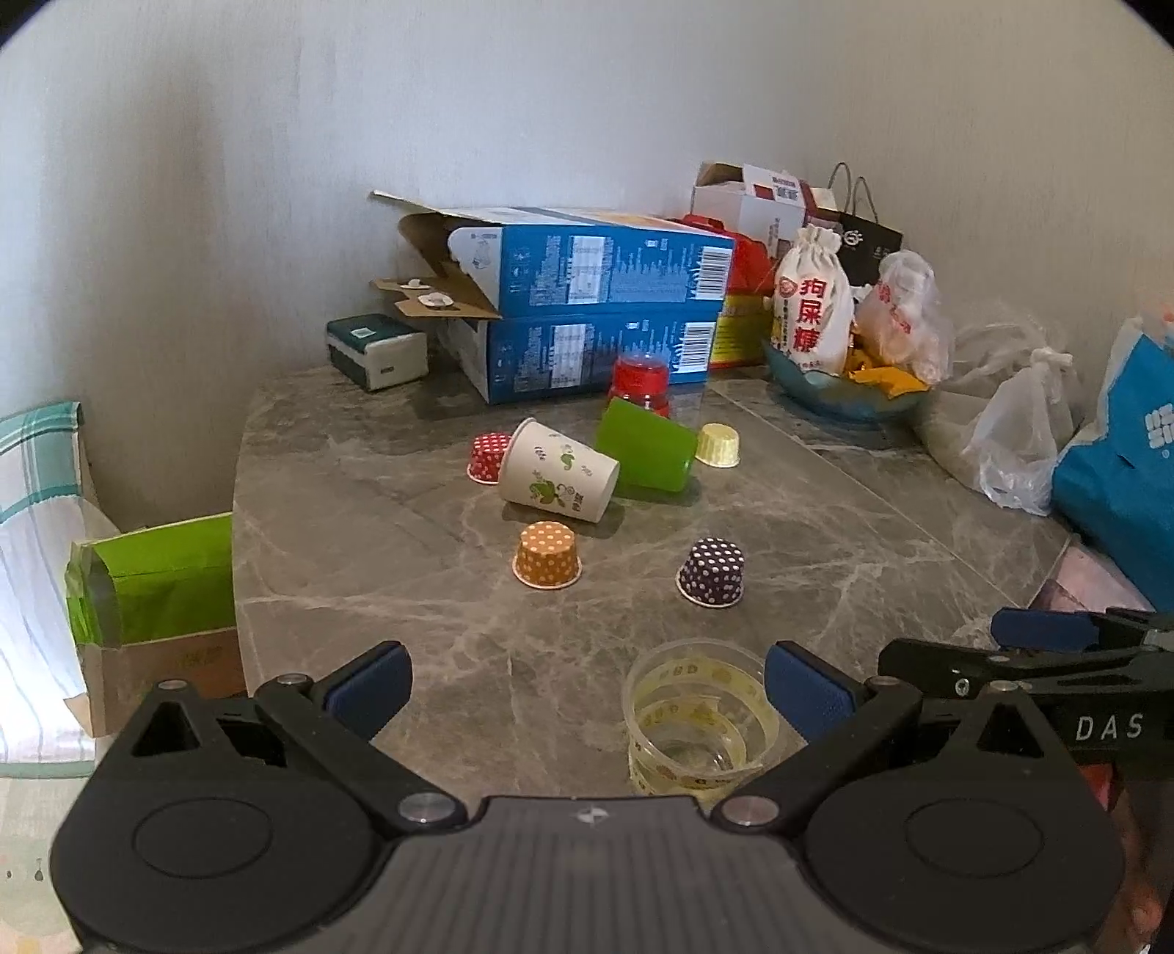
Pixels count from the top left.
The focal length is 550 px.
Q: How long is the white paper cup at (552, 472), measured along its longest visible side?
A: 8.7 cm.
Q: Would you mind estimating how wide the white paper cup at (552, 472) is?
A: 5.9 cm.
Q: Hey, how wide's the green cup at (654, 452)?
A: 8.5 cm.
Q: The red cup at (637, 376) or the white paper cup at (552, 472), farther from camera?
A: The red cup.
